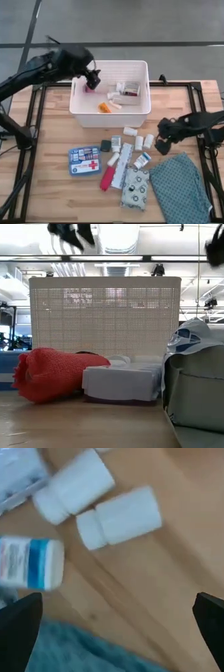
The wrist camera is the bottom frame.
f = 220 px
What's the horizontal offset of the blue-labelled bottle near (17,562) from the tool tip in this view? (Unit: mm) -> left: 91
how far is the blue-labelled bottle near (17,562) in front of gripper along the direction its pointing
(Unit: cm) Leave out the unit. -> 9.6
